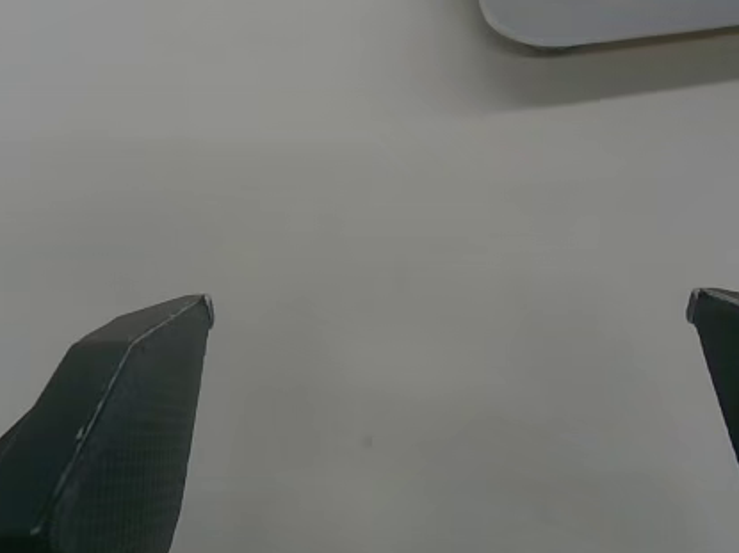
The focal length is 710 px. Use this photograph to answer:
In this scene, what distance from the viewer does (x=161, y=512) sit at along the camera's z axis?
0.077 meters

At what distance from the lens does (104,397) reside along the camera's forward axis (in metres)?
0.066

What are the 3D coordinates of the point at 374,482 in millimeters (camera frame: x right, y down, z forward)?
(1, 34, 117)

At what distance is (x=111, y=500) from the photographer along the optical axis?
6.5 centimetres

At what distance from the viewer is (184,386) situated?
88 millimetres

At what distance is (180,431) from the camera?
86 millimetres

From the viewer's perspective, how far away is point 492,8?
0.161 meters

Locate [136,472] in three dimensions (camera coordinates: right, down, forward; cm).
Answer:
(-2.4, 2.0, 7.1)

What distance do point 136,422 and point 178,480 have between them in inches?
0.65

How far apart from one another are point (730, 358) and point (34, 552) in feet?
0.268

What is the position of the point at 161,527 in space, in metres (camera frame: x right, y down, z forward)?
(-0.023, 0.028, 0.077)

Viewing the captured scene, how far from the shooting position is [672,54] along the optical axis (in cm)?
16.5

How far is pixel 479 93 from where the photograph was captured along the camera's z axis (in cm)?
16.5

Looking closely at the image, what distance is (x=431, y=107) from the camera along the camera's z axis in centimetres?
16.5
